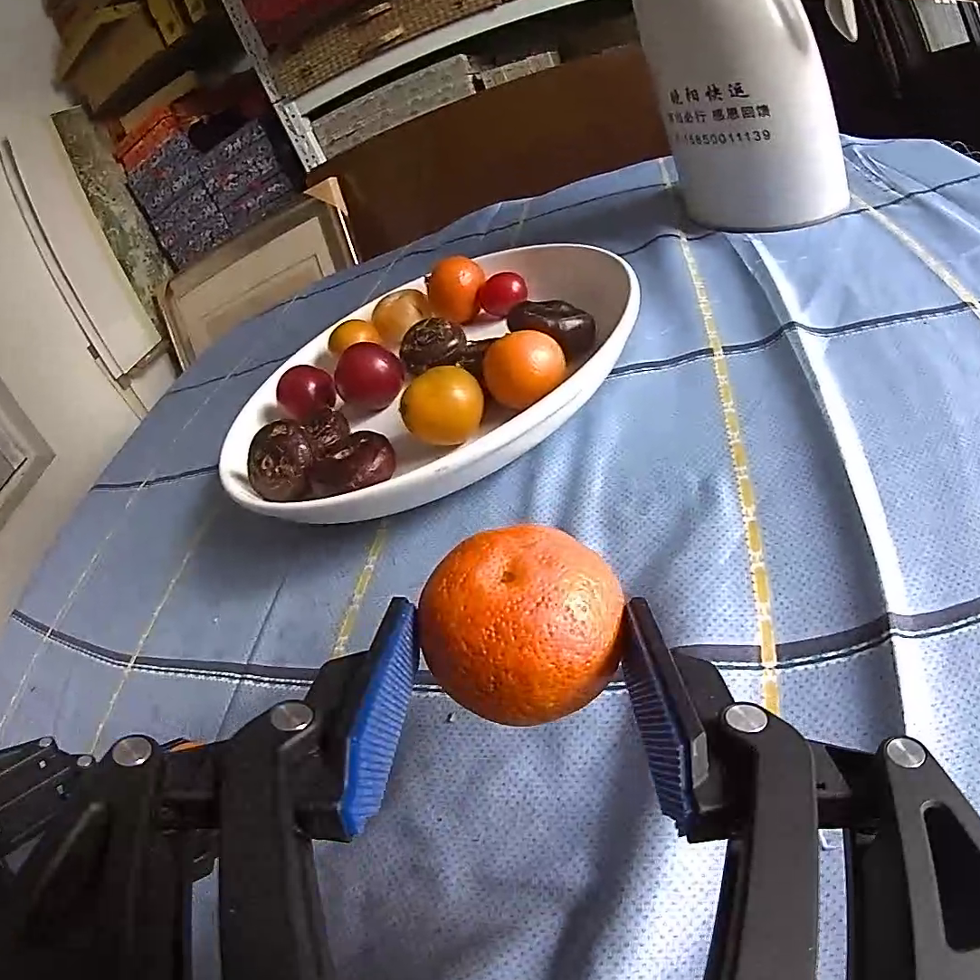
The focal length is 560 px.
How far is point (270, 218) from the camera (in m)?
1.146
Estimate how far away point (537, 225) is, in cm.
52.0
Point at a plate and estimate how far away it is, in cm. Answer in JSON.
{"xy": [590, 277], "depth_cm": 31.9}
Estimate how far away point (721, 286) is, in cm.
30.7
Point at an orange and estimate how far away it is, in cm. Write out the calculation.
Pixel: (519, 612)
Edges: (418, 624), (619, 624)
Size in the image = 619 − 418 = 201 px
Physical size ≈ 4.2 cm
Distance = focal length × physical size ÷ size in the image = 560 × 4.2 ÷ 201 = 11.7 cm
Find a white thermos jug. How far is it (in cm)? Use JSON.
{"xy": [726, 35], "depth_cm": 26.6}
